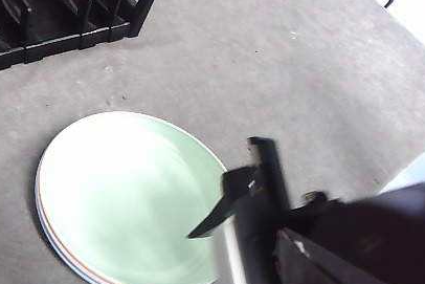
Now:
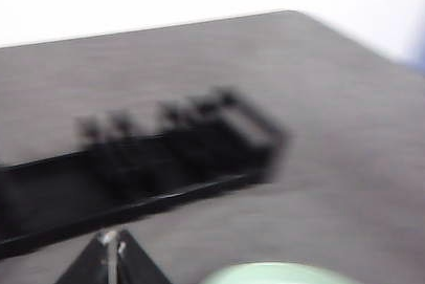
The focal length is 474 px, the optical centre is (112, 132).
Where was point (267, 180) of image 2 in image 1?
[136, 34]
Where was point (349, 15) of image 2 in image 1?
out of view
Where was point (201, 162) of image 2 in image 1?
[73, 13]
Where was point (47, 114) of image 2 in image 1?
out of view
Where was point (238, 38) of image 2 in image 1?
out of view
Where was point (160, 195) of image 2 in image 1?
[26, 45]
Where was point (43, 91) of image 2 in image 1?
out of view
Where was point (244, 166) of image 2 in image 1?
[114, 19]
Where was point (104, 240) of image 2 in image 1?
on the gripper
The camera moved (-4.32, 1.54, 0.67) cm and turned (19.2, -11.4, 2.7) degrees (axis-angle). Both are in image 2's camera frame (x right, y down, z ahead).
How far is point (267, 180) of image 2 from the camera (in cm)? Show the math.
Match in image 1: (136, 34)
Lens distortion: small
Corrected for the turn = (136, 34) rotated by (-19.2, 11.4, -2.7) degrees = (232, 191)
Disparity in x = 232 - 267 = -35 px
Pixels from centre = 232 - 112 = 120 px
Depth = (focal length · move right - pixels from centre · move ahead) / disparity = (474 · (-4.32) - 120 · 0.67) / (-35) = (-2047.68 - 80.4) / (-35) = -2128.08 / (-35) = 60.8 cm
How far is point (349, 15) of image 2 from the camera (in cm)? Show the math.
Match in image 1: out of view, so can't triangulate
Estimated depth ≈ 122.4 cm
